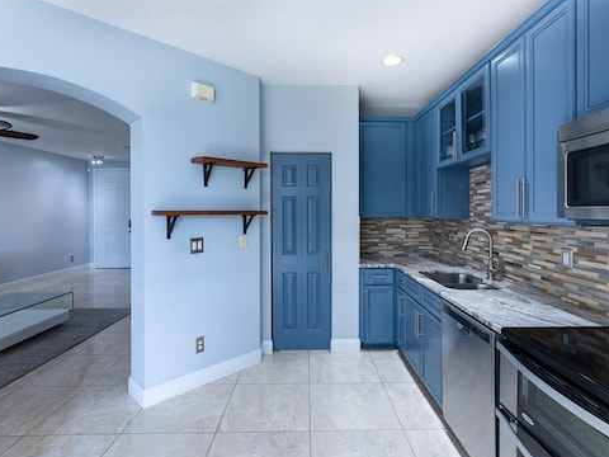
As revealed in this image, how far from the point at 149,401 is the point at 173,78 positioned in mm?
2423

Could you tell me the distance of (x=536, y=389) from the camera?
45.4 inches

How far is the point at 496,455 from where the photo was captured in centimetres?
141

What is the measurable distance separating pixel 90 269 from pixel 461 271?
834 centimetres

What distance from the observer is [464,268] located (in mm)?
2862

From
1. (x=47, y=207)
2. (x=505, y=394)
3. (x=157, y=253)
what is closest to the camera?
(x=505, y=394)

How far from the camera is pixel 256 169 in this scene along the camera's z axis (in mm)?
2871

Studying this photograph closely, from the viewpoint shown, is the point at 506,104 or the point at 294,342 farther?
the point at 294,342

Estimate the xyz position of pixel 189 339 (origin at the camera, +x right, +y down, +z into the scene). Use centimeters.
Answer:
(-90, 88, 259)

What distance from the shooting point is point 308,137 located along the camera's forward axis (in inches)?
120

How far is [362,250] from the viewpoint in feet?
12.3

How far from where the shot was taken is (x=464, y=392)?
1.70 meters

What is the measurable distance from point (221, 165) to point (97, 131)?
370 centimetres

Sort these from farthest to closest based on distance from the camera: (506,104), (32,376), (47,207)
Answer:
(47,207) → (32,376) → (506,104)

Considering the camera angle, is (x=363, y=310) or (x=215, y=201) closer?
(x=215, y=201)

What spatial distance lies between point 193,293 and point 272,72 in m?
2.02

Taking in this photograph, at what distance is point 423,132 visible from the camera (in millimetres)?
3232

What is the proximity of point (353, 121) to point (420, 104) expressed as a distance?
0.98 meters

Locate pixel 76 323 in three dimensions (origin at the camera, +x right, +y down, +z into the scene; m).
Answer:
(-2.85, 1.18, 4.20)

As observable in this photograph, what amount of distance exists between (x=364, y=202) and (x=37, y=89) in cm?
364

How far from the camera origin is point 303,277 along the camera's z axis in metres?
3.15

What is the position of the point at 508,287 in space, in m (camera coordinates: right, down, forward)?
(1.46, 0.42, 2.12)

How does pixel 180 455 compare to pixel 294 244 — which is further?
pixel 294 244
